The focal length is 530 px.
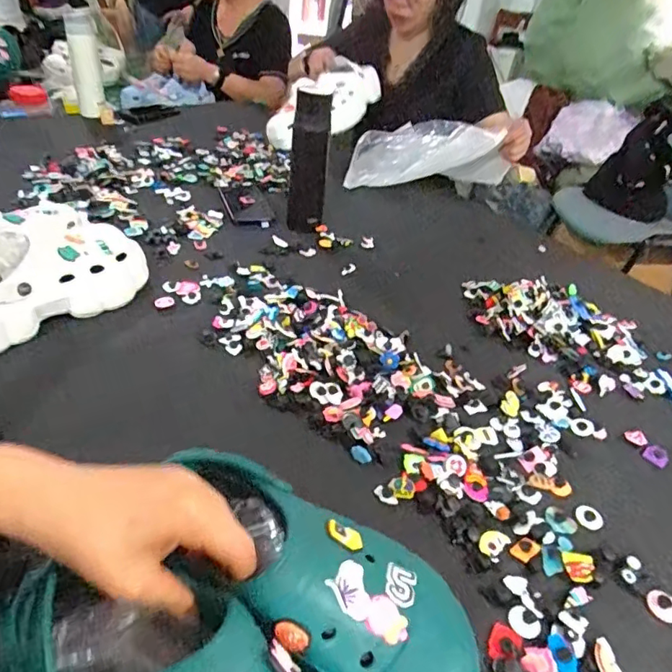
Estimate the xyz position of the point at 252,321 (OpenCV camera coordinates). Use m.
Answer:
(-0.113, -0.020, 0.717)

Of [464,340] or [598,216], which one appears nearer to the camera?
[464,340]

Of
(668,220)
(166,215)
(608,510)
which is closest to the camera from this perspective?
(608,510)

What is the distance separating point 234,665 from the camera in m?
0.271

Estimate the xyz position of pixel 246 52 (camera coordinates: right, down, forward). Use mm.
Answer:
(-313, -987, 1853)

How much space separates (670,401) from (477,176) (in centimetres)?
60.6

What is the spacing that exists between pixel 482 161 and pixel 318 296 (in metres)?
0.528

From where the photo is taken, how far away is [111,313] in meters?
0.701

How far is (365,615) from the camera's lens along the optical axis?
12.38 inches

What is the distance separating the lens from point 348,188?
1.167m

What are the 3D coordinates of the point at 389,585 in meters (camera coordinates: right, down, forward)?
(0.034, 0.156, 0.333)

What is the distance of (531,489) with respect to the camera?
538 millimetres

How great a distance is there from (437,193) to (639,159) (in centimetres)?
141.8

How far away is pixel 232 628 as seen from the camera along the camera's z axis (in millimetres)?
277

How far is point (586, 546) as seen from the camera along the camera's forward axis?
0.493 meters

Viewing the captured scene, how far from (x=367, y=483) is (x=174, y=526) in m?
0.266

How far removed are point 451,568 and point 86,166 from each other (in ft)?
3.348

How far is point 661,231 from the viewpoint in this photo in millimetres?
2088

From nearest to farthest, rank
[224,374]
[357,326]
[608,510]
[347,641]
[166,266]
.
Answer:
[347,641] < [608,510] < [224,374] < [357,326] < [166,266]

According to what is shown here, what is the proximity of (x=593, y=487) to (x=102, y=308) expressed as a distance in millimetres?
619

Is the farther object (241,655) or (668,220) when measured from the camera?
(668,220)

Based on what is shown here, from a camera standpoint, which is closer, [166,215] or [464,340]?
[464,340]

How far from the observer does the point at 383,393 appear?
62.6 centimetres
